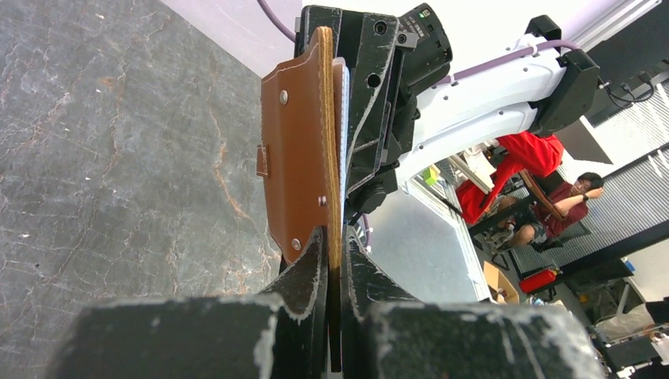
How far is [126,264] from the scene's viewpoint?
0.29m

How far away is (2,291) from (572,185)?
3.79 meters

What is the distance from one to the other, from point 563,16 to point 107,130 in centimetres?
75.8

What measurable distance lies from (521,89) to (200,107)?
1.350ft

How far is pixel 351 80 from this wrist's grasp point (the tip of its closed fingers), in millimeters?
97

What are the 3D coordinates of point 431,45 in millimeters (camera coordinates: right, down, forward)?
(77, -121, 283)

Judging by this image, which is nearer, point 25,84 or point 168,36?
point 25,84

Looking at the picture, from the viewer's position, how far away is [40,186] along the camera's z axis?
0.28 metres

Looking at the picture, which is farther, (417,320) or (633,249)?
(633,249)

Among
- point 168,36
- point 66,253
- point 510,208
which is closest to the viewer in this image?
point 66,253

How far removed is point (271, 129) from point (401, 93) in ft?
0.63

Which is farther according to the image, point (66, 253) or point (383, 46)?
point (66, 253)

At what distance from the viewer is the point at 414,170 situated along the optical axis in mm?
450

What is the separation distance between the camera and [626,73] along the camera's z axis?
29.21 inches

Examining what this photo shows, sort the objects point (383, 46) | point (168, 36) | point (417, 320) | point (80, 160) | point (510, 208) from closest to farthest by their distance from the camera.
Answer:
point (417, 320) < point (383, 46) < point (80, 160) < point (168, 36) < point (510, 208)

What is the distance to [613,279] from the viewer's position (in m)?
3.73

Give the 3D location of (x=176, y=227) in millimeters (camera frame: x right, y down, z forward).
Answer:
(-168, 37, 348)

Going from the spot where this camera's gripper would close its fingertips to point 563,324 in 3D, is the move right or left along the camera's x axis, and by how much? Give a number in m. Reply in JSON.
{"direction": "right", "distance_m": 0.023}

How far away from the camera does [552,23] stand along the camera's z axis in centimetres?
38.1

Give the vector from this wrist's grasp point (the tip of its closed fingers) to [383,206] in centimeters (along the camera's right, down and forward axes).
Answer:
(8.9, 1.4, 54.8)

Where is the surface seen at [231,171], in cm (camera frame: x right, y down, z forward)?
(-14.4, -2.5, 45.1)

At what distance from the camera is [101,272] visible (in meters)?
0.28

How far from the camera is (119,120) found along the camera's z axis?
14.61 inches

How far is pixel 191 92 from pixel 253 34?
0.22 m

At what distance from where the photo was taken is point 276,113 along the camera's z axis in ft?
0.51

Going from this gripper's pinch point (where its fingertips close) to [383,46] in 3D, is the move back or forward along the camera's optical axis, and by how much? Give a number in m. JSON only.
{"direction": "forward", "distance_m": 0.051}

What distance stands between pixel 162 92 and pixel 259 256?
9.85 inches
